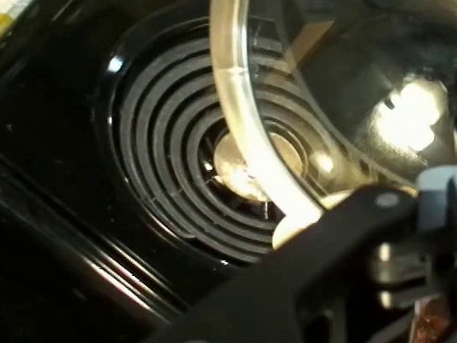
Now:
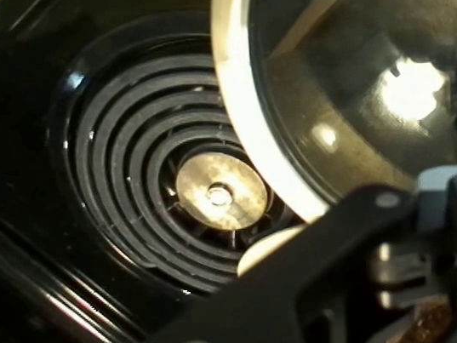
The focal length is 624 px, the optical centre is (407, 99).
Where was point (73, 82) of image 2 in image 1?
[115, 66]
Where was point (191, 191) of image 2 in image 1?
[227, 165]
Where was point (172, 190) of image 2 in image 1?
[209, 164]
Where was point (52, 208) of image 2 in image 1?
[96, 182]
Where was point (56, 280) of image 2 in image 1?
[100, 251]
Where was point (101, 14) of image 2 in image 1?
out of view
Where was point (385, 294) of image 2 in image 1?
on the gripper
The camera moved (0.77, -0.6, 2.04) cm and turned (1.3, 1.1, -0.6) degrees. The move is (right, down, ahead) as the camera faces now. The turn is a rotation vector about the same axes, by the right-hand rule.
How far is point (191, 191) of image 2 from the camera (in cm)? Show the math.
Match in image 1: (227, 165)
Lens distortion: small
Without the rotation = (227, 165) rotated by (-1.3, -1.1, 0.6) degrees = (213, 178)
Shift in x = 213 − 191 = 22 px
Pixels from centre = 213 − 407 = -194 px
Depth = (focal length × move right − pixels from centre × move ahead) ÷ shift = (624 × 0.77 − (-194) × 2.04) ÷ 22 = (480.48 − (-395.76)) ÷ 22 = 876.24 ÷ 22 = 39.8 cm
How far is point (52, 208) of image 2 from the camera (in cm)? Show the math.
Match in image 1: (96, 182)
Lens distortion: small
Without the rotation = (96, 182) rotated by (-1.3, -1.1, 0.6) degrees = (79, 194)
Shift in x = 79 − 52 = 27 px
Pixels from centre = 79 − 407 = -328 px
Depth = (focal length × move right − pixels from centre × move ahead) ÷ shift = (624 × 0.77 − (-328) × 2.04) ÷ 27 = (480.48 − (-669.12)) ÷ 27 = 1149.6 ÷ 27 = 42.6 cm
